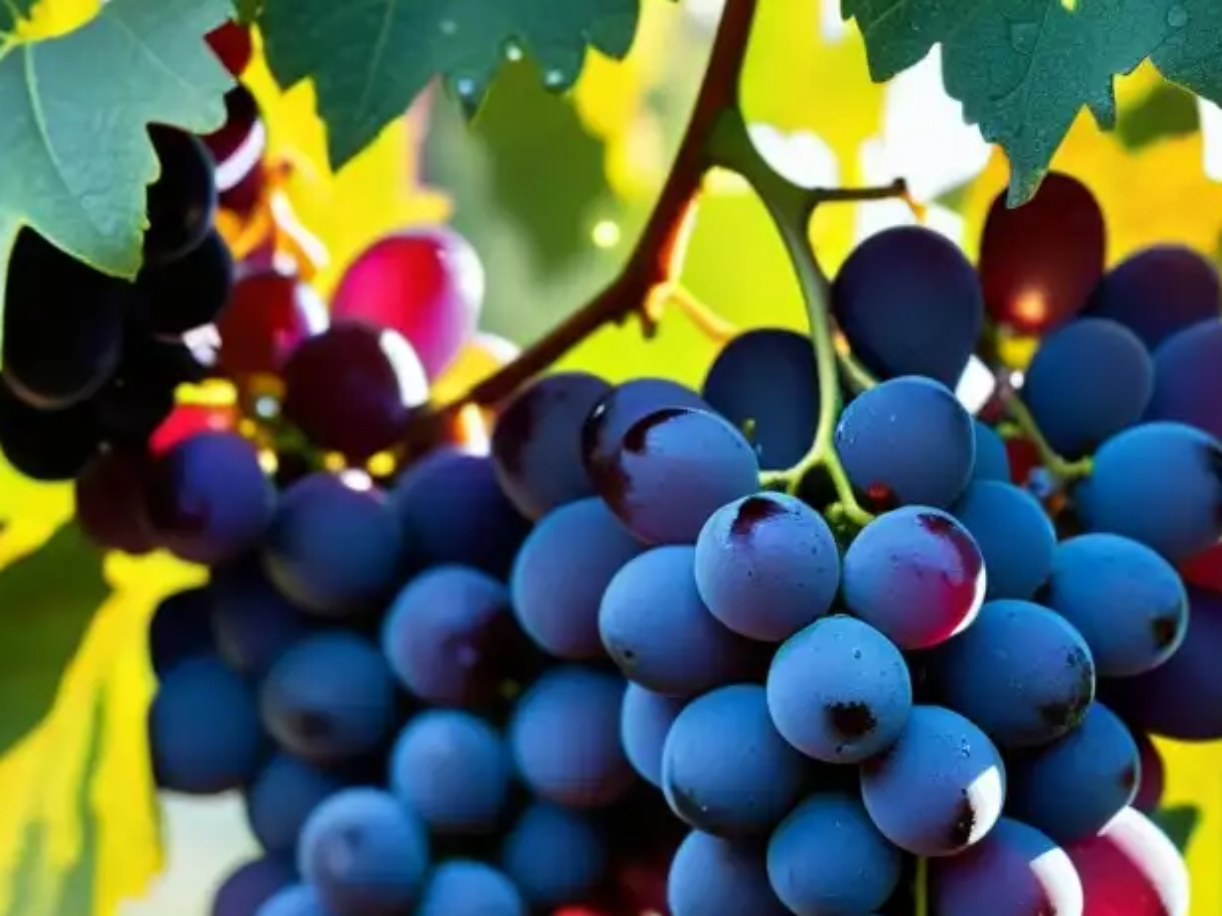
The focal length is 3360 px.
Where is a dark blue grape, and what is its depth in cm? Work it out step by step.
Position in the image: (911, 305)
Endpoints: (865, 239), (958, 382)
Apparent size = sqrt((958 - 865)^2 + (382 - 239)^2) = 171 px
Physical size: about 2.1 cm
Depth = focal length * physical size / apparent size = 3360 * 2.1 / 171 = 41.3 cm
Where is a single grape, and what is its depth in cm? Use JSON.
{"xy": [1201, 678], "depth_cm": 41.5}
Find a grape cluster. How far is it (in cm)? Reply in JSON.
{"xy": [932, 738], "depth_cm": 37.5}
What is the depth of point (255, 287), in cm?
46.2
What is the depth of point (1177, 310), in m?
0.439
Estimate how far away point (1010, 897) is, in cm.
37.8
